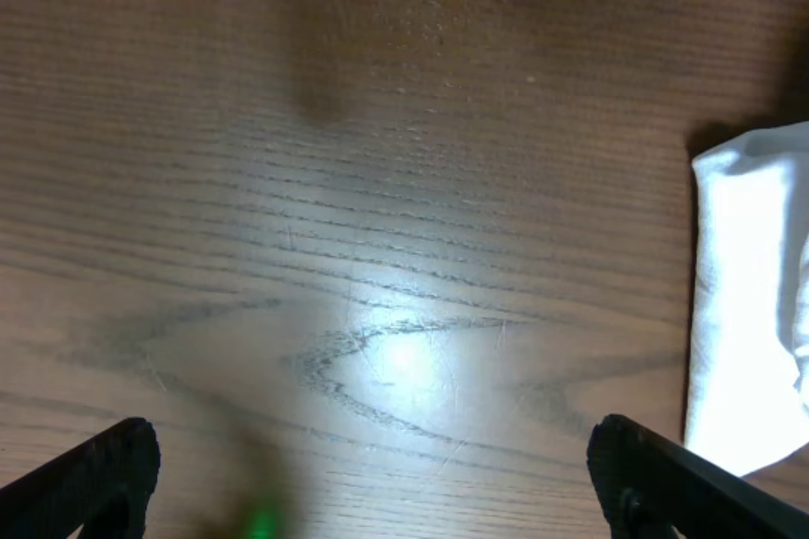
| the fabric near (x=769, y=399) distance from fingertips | 22.8 centimetres. |
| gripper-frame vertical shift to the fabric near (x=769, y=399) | Down: 8.1 centimetres. |
